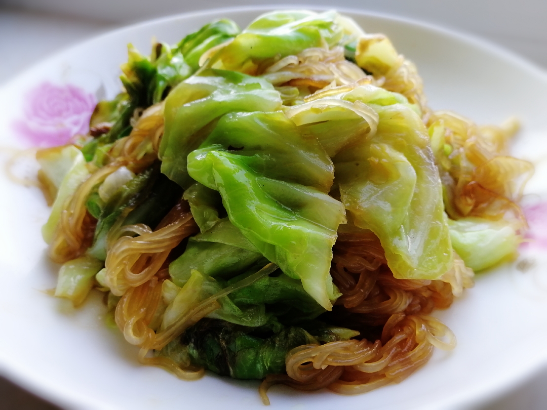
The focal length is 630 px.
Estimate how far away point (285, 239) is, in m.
0.189
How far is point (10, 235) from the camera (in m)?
0.232
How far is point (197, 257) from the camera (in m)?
0.210
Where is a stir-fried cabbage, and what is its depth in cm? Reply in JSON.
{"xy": [281, 205], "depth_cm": 19.7}
